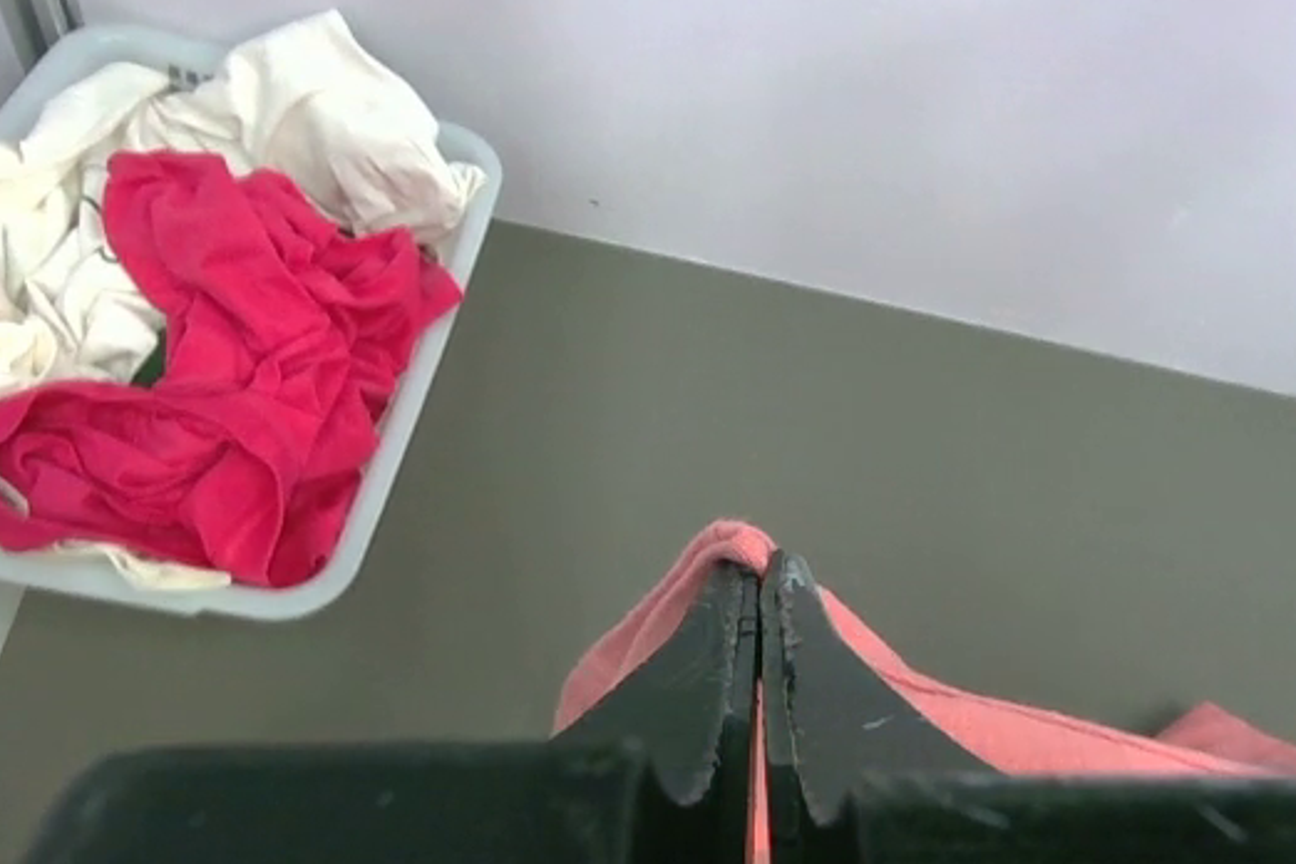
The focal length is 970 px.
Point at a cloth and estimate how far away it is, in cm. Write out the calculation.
Location: (227, 465)
Opposite edges: (116, 542), (294, 189)
Apparent span = √((294 − 116)² + (542 − 189)²) = 395 px
True span ≈ 20.1 cm
Distance = focal length × true span ÷ apparent span = 970 × 20.1 ÷ 395 = 49.4 cm
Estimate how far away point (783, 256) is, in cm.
78.2
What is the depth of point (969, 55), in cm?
61.7
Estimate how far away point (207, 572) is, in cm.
43.8
